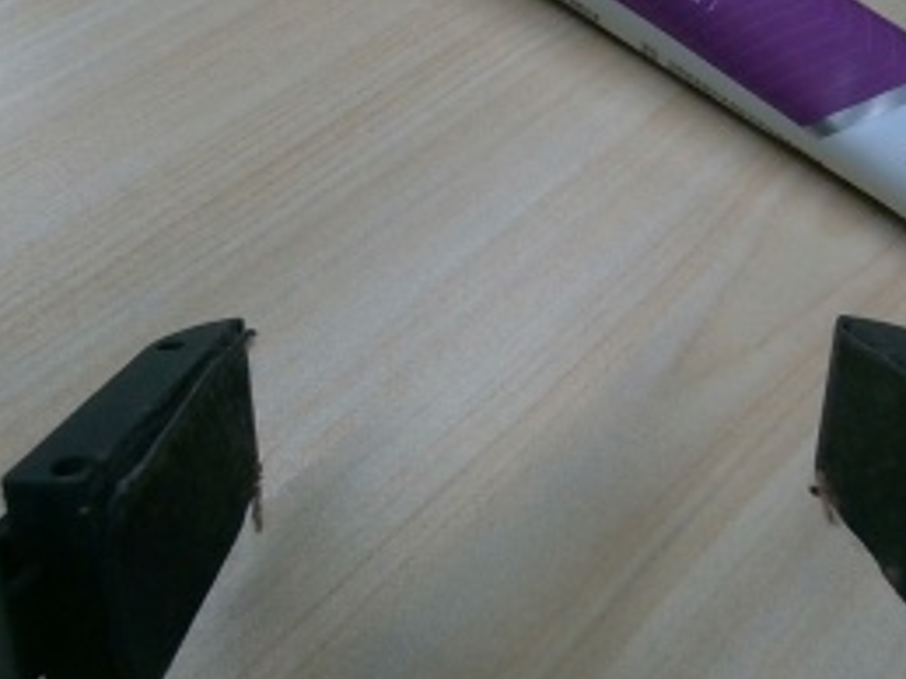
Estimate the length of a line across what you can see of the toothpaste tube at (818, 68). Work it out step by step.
Actual size ≈ 3.0 cm
Edges: (777, 134), (860, 4)
Size in the image = sqrt((860 - 777)^2 + (134 - 4)^2) = 154 px
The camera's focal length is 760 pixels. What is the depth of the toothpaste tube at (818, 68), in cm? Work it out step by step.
Depth = focal length * actual size / size in the image = 760 * 3.0 / 154 = 14.8 cm
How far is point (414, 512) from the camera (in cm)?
11.9
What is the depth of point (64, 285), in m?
0.13
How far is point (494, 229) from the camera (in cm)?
14.7
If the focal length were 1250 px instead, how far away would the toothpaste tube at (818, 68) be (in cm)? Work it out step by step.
Depth = focal length * actual size / size in the image = 1250 * 3.0 / 154 = 24.4 cm
